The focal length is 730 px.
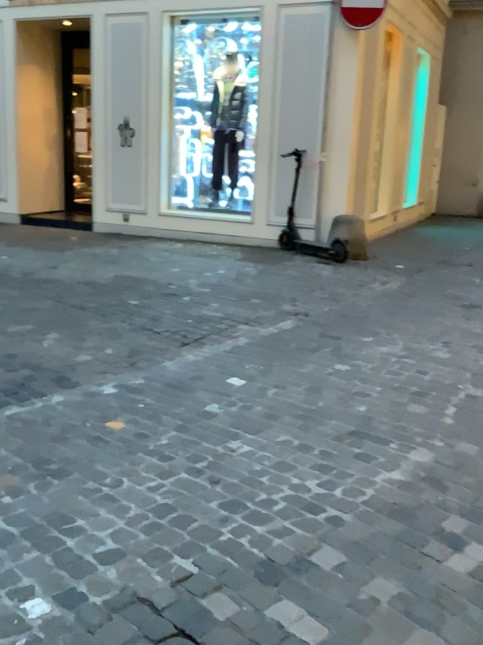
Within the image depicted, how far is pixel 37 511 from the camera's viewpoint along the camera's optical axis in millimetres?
2592

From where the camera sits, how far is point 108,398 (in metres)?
3.78

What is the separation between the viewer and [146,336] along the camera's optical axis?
4949 millimetres

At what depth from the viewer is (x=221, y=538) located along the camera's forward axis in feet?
8.04

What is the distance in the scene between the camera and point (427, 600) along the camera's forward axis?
2.20m

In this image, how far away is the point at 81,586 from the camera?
7.14 ft

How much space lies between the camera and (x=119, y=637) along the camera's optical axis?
1.97 meters

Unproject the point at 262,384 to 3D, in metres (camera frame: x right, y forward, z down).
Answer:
(0.12, 4.06, 0.34)

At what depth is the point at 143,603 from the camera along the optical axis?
2109 mm

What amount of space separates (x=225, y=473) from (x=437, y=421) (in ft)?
3.85

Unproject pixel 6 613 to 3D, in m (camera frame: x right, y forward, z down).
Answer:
(-0.65, 2.04, 0.80)

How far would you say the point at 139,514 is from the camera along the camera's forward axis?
2591mm

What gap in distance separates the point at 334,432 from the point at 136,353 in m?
1.63

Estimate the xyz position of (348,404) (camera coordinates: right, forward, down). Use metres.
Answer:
(0.54, 3.75, 0.42)
